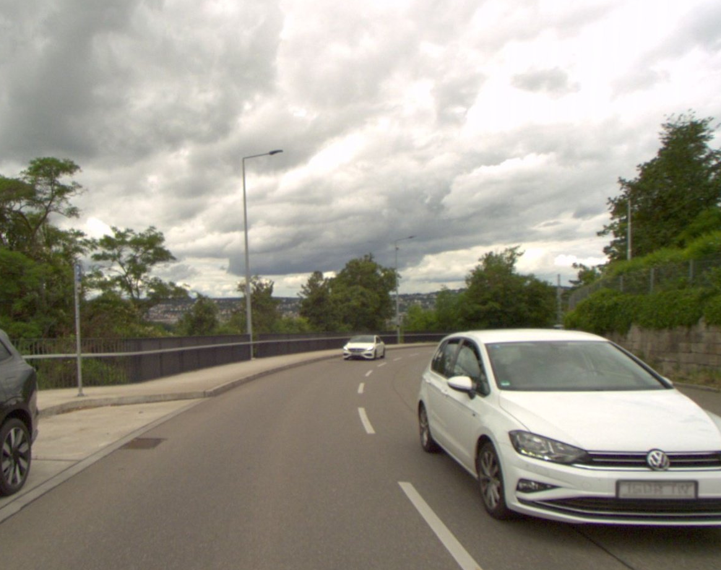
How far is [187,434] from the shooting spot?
356 inches

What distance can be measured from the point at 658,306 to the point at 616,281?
618 cm

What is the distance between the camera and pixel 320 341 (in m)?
39.9

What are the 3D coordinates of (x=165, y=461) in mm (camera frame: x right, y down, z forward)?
(-2627, 2343, 6989)

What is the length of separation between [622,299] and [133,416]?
1923 cm

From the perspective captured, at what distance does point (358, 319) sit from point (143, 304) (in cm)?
2860

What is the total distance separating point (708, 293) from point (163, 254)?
75.0 feet

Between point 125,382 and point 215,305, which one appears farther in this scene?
point 215,305

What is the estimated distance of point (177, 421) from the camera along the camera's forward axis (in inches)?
400

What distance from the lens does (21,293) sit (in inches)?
843

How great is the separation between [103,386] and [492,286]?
219 ft

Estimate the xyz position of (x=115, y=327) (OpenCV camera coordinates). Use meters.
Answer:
(-10.52, 1.74, 22.44)

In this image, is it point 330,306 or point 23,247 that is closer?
point 23,247

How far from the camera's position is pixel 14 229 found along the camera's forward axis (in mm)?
21617

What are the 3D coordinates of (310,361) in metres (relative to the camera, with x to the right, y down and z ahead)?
(-2.76, 3.87, 28.22)

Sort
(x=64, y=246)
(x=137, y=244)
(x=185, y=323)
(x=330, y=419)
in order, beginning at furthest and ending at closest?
(x=185, y=323), (x=137, y=244), (x=64, y=246), (x=330, y=419)

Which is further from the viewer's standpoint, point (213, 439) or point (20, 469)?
point (213, 439)

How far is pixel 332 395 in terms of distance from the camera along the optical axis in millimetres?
14496

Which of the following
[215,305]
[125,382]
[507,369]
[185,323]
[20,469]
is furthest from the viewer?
[185,323]

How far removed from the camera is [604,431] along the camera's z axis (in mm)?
5368

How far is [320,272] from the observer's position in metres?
80.7

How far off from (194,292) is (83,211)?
9.10 metres

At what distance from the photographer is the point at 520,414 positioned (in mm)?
5570
